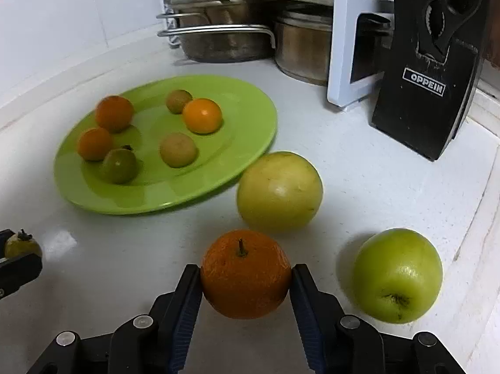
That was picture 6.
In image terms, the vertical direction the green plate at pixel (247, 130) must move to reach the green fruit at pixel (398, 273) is down.
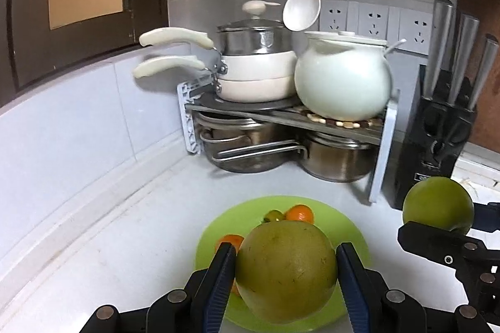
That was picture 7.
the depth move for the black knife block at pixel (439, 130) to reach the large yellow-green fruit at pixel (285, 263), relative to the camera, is closer
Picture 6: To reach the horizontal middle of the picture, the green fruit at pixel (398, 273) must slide left.
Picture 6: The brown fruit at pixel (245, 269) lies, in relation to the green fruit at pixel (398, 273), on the left side of it in the image.
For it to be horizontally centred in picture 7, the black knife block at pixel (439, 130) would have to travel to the left.
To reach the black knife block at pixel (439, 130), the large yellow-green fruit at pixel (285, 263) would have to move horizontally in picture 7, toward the right.
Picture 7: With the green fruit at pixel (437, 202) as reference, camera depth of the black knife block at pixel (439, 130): farther.
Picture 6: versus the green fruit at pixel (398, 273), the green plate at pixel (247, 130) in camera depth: farther
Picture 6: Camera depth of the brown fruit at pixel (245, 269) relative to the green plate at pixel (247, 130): closer.
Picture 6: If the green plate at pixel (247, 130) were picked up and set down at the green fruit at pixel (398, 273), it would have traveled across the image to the right.
